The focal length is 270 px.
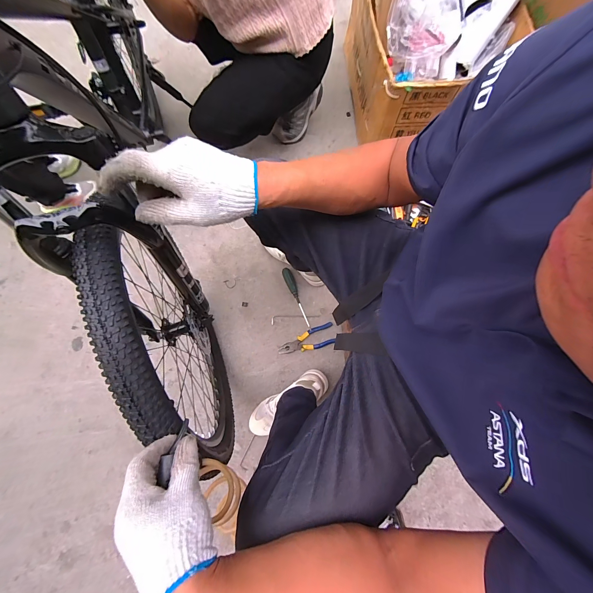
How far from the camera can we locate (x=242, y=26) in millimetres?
678

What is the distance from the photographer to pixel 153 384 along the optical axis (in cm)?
33.5

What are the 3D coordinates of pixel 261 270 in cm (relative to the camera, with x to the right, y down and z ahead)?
(-12.3, -9.1, 94.6)

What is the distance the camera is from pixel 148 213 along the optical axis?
0.29 metres

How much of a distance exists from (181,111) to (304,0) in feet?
1.98

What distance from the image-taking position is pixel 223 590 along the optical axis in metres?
0.24

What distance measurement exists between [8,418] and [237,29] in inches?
51.72

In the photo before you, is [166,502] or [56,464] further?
[56,464]

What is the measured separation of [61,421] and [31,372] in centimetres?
20.0

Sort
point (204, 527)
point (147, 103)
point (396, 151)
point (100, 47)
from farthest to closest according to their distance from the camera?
point (147, 103), point (100, 47), point (396, 151), point (204, 527)

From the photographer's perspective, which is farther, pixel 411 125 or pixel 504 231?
pixel 411 125

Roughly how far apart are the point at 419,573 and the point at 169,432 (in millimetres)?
311

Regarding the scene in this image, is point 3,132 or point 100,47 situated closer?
point 3,132

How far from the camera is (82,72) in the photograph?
44.15 inches

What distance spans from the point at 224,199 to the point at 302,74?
2.308 ft

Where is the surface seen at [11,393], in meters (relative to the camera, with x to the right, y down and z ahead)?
(-0.920, 0.313, 0.867)

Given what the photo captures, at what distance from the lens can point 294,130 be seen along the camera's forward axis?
103.6 cm

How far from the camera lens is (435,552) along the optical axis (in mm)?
266

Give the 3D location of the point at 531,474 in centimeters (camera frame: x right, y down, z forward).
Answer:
(19.6, 14.8, 22.4)

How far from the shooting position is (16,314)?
919 mm

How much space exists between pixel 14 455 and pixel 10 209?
93.1 cm

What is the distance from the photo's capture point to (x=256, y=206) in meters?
0.32

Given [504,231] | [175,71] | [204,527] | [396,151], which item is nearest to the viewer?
[504,231]
